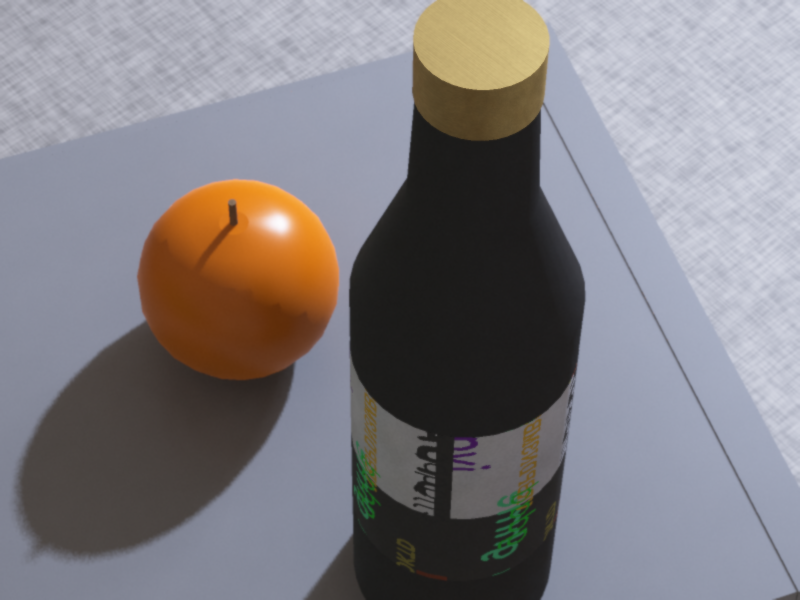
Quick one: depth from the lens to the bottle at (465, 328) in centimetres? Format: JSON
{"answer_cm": 53.6}
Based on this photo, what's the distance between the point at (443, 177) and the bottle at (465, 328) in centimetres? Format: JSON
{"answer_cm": 4.6}
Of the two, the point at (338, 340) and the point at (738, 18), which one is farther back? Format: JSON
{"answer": "point at (738, 18)"}
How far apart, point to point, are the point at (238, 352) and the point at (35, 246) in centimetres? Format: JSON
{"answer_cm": 10.4}
